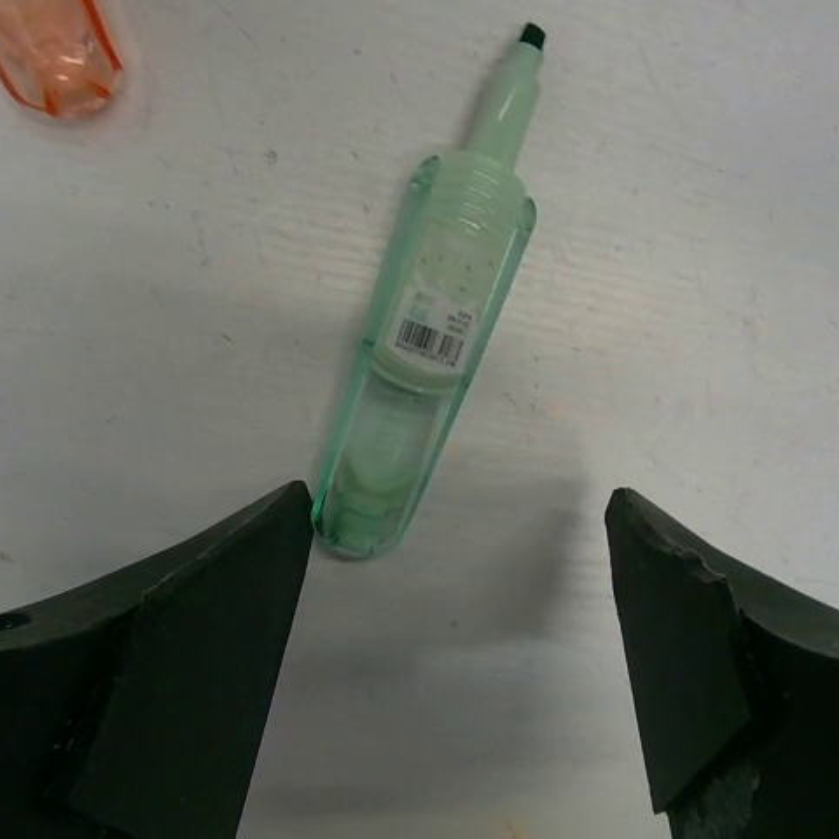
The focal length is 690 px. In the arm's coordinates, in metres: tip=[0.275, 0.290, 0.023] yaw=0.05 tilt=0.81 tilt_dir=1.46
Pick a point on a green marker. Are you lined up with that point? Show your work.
Green marker: pixel (465, 219)
Where the gripper would land if it went straight down: (455, 498)
Offset right in the picture: about 0.001 m
Offset up in the picture: about 0.061 m
Picture right, in the arm's axes = (cos(yaw), sin(yaw)) = (cos(0.05), sin(0.05)) = (0.999, 0.050)
Picture up, in the arm's axes = (-sin(yaw), cos(yaw)) = (-0.050, 0.999)
Move = offset right * picture right + offset up * picture up = 0.001 * (0.999, 0.050) + 0.061 * (-0.050, 0.999) = (-0.002, 0.061) m
Target = tip + move = (0.275, 0.290) + (-0.002, 0.061) = (0.273, 0.351) m
Length of the move = sqrt((-0.002)^2 + 0.061^2) = 0.061 m
Lined up (within 0.02 m)? 0.061 >= 0.02, so no
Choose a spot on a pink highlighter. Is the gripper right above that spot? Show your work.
Pink highlighter: pixel (51, 51)
Where the gripper would land if it went straight down: (455, 498)
Offset right in the picture: about -0.076 m
Offset up in the picture: about 0.087 m
Picture right, in the arm's axes = (cos(yaw), sin(yaw)) = (cos(0.05), sin(0.05)) = (0.999, 0.050)
Picture up, in the arm's axes = (-sin(yaw), cos(yaw)) = (-0.050, 0.999)
Move = offset right * picture right + offset up * picture up = -0.076 * (0.999, 0.050) + 0.087 * (-0.050, 0.999) = (-0.080, 0.083) m
Target = tip + move = (0.275, 0.290) + (-0.080, 0.083) = (0.195, 0.373) m
Length of the move = sqrt((-0.080)^2 + 0.083^2) = 0.115 m
Lined up (within 0.02 m)? 0.115 >= 0.02, so no
